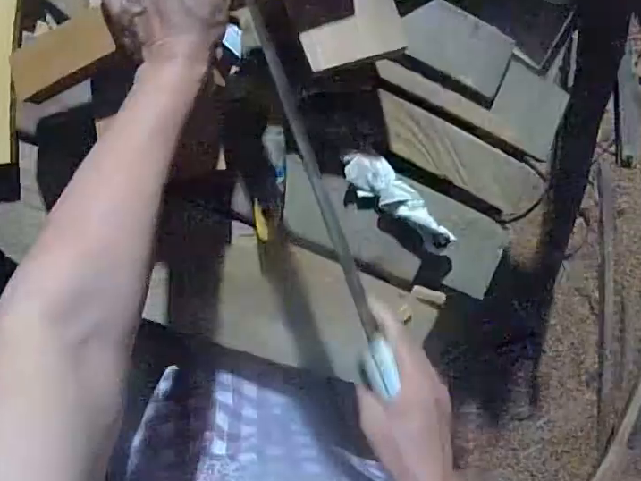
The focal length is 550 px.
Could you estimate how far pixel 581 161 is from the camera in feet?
3.93

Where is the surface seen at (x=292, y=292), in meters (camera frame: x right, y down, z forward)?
(-0.026, 0.048, 0.507)

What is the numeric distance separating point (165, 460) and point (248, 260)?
198 mm

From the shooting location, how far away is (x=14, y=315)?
208 mm

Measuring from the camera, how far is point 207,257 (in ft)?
1.67

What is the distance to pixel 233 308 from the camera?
1.673 ft

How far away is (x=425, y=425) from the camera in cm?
36.7

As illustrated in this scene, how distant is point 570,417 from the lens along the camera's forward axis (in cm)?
131.8

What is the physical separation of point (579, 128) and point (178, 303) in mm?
1063

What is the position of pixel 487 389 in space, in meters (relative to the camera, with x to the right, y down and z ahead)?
(0.400, 0.352, 1.243)

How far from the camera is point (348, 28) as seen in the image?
16.11 inches

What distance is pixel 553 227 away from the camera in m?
1.20

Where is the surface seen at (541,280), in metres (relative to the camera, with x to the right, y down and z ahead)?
(0.516, 0.087, 1.219)

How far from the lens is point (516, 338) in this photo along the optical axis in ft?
4.03
